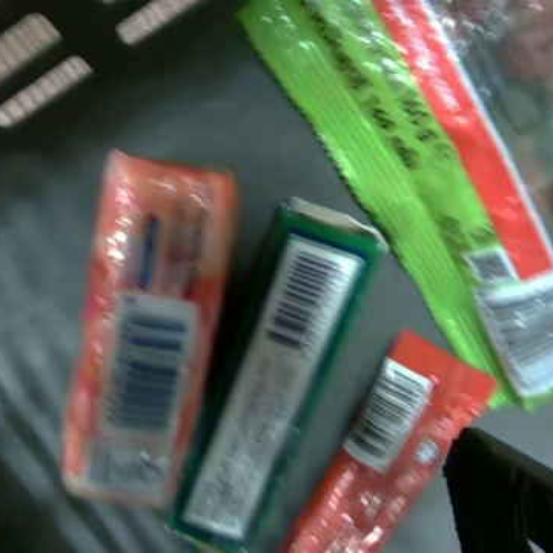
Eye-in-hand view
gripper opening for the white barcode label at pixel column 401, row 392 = 15 millimetres
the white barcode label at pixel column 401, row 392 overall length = 32 millimetres
